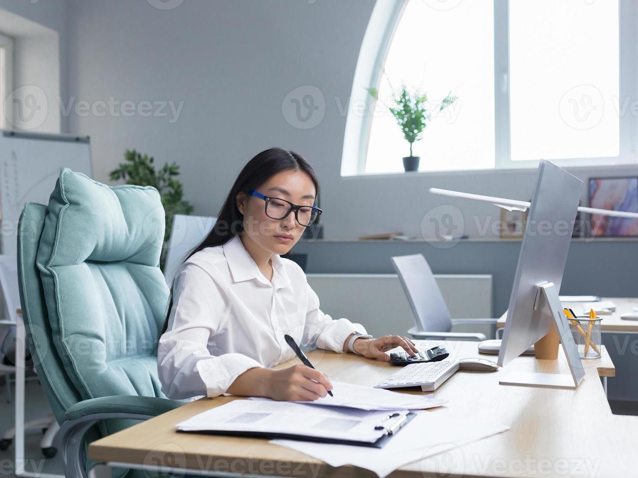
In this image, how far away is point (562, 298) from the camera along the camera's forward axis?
10.3 feet

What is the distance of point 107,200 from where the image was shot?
163 cm

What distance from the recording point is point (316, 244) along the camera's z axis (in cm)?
451

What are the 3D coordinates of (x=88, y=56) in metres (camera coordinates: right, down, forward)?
(-1.85, -1.47, 5.22)

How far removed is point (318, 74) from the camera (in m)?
4.52

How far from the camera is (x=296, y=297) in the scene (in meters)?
1.77

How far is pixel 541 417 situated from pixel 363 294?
3048 millimetres

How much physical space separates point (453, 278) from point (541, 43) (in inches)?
67.4

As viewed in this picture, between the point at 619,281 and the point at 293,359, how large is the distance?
2835 mm

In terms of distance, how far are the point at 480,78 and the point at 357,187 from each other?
44.6 inches

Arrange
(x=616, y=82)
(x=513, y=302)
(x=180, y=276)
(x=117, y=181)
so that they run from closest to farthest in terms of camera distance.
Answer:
(x=513, y=302)
(x=180, y=276)
(x=616, y=82)
(x=117, y=181)

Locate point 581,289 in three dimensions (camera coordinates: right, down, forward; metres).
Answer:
(1.62, 0.31, 3.89)

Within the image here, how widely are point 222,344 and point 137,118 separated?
12.9ft

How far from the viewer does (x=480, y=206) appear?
4.17m

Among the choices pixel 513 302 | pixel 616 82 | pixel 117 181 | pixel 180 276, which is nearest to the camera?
pixel 513 302

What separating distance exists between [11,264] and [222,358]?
3.11 metres

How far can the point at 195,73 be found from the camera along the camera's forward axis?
4.88 meters

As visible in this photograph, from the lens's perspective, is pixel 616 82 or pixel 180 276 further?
pixel 616 82

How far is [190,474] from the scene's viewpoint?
1320mm

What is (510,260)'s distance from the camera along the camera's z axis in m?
4.05

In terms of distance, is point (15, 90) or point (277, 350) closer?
point (277, 350)

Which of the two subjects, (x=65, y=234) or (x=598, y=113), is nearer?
(x=65, y=234)

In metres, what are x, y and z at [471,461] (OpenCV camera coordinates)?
(0.20, 0.29, 0.83)
